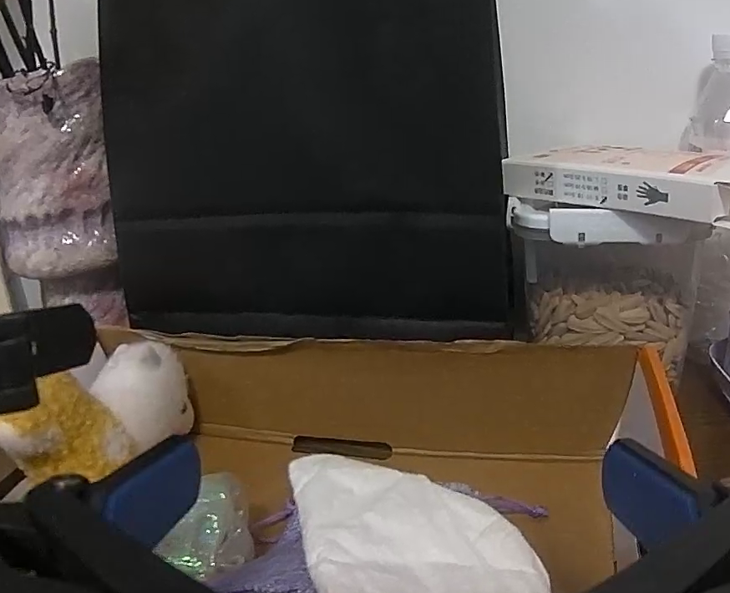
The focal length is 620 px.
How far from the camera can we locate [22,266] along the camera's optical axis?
40.1cm

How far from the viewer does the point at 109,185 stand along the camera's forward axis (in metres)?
0.397

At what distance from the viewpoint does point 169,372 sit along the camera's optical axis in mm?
333

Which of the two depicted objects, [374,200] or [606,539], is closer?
[606,539]

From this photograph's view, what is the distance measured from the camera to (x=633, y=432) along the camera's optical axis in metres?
0.264

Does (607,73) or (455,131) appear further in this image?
(607,73)

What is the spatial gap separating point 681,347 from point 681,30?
0.214 meters

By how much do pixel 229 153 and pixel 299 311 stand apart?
4.06 inches

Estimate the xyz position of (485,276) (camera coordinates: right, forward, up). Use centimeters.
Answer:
(6.5, 33.0, 1.1)

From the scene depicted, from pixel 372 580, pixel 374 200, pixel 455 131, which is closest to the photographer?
pixel 372 580

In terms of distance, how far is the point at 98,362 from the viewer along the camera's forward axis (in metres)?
0.359

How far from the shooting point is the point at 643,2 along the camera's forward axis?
0.352 m

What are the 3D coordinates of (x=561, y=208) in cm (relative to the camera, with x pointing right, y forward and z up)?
(10.5, 31.8, 4.7)

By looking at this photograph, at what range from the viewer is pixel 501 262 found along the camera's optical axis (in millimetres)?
324

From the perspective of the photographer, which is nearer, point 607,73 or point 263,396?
point 263,396

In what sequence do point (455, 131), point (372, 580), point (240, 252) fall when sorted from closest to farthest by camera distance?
point (372, 580) → point (455, 131) → point (240, 252)

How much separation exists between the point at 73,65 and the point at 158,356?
0.204 metres

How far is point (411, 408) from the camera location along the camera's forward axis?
32.2cm

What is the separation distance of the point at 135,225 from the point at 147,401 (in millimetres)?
127

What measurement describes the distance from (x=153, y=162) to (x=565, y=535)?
31.4 cm

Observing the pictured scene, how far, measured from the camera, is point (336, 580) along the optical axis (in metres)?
0.104

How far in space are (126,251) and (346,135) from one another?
17.1 centimetres

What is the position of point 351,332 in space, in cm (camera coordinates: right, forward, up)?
(-0.8, 36.2, -2.1)
